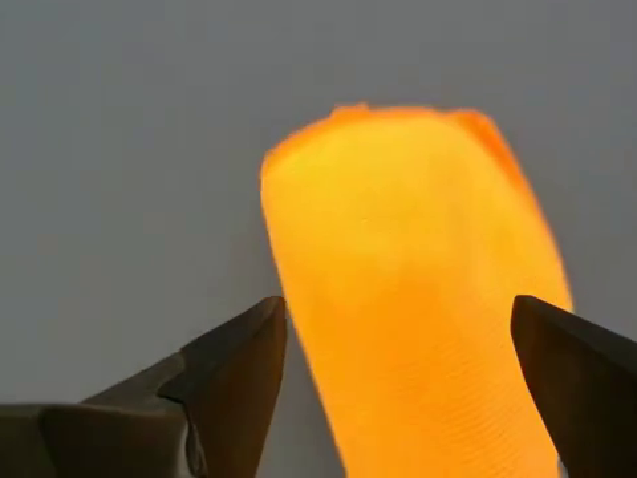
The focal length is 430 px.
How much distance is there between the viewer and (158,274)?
170mm

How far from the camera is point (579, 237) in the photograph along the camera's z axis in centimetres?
15.5

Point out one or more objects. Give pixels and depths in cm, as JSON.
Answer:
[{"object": "towel", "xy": [416, 279], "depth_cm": 13.5}]

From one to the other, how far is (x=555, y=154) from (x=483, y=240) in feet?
0.176

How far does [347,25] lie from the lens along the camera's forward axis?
17.2cm

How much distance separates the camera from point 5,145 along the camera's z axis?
0.180 metres

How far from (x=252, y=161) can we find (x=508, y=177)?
3.80 inches

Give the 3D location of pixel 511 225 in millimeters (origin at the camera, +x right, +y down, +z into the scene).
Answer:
(67, -5, 144)

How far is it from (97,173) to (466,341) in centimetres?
15.0

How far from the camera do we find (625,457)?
0.063m

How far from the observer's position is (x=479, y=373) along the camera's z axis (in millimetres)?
129

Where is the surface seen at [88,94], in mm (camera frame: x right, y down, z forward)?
(-91, -57, 179)

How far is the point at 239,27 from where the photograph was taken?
0.176m

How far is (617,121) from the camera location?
6.22 inches

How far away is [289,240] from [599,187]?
120 mm
